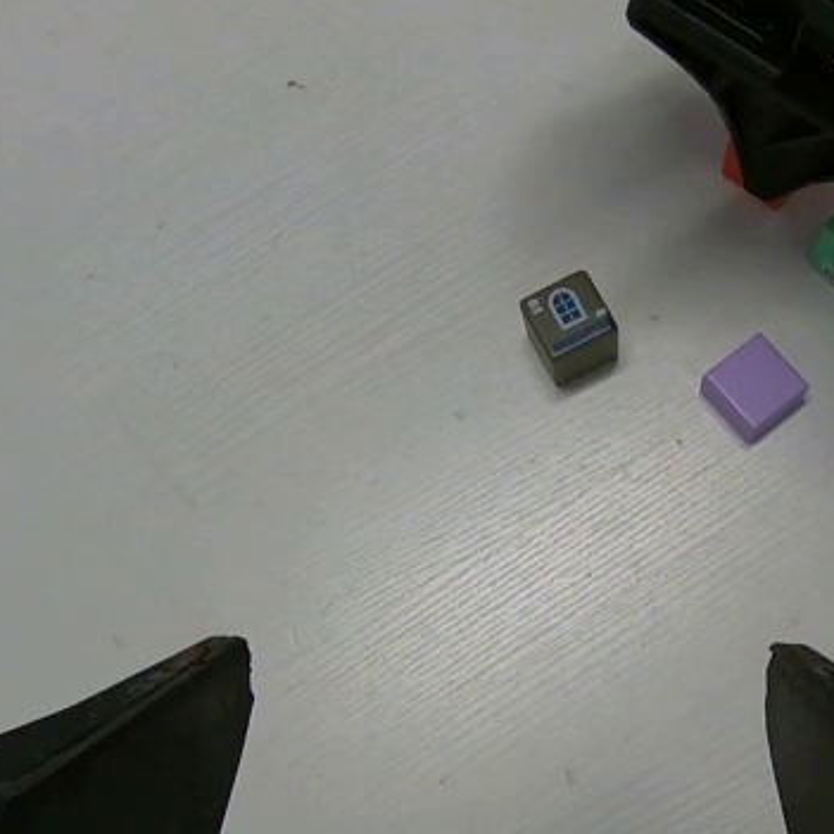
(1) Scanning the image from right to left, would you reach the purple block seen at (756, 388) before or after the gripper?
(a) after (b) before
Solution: b
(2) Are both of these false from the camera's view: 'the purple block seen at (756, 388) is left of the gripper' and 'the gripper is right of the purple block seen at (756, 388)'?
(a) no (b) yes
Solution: b
